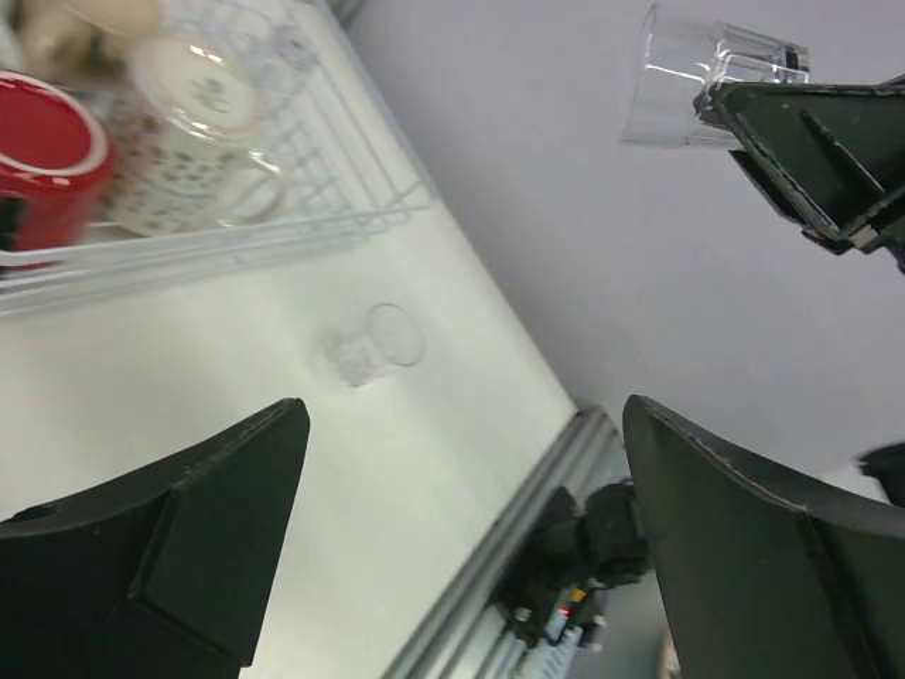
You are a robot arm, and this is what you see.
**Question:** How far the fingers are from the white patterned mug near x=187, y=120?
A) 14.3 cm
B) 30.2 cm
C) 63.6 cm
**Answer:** B) 30.2 cm

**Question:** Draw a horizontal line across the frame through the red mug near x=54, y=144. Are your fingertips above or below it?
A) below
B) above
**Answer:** A) below

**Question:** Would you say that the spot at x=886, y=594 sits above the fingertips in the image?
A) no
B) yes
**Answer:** A) no

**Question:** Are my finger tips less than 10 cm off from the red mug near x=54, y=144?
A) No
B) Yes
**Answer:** A) No

